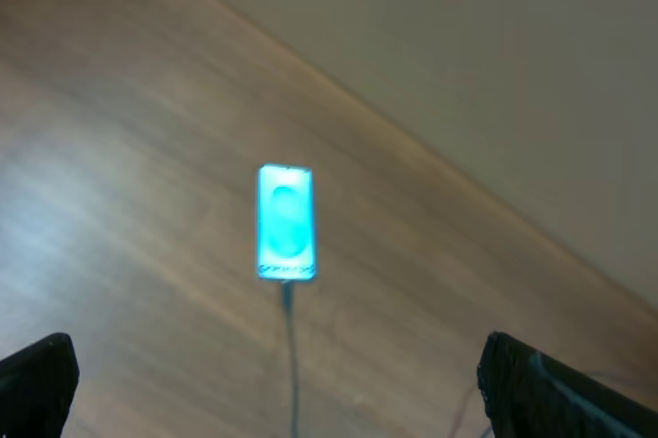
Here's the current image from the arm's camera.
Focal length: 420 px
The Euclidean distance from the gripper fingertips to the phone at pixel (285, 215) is 43.1 cm.
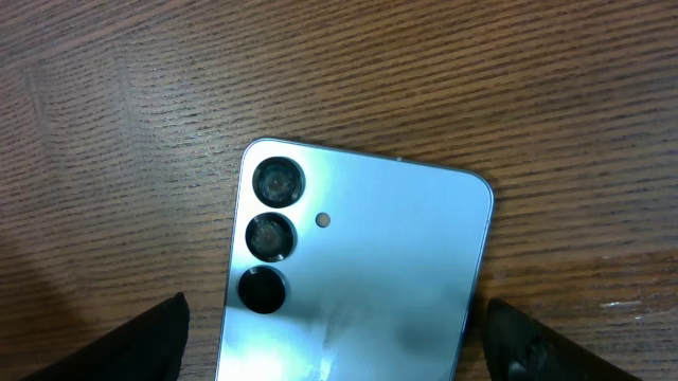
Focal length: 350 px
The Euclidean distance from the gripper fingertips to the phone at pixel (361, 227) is 2.6 cm.
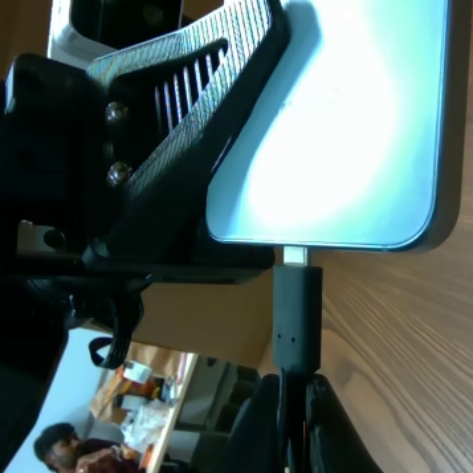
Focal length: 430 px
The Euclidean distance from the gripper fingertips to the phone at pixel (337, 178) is 4.8 cm.
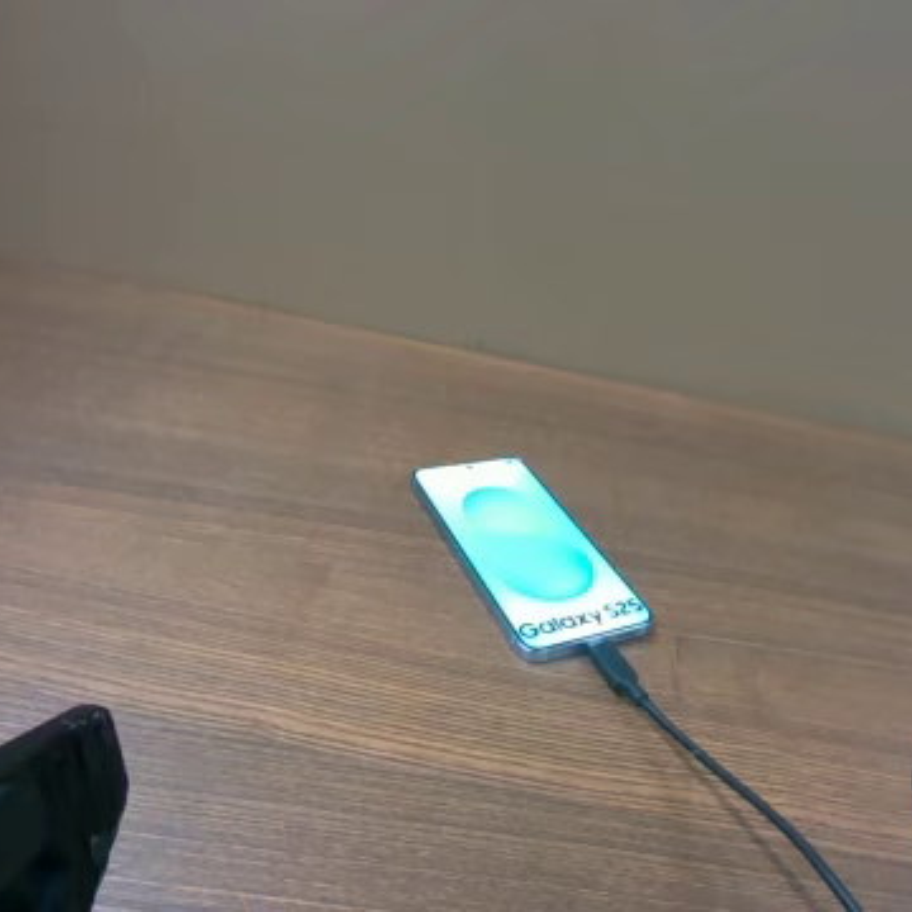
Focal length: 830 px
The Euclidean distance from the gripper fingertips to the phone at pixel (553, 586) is 29.6 cm.
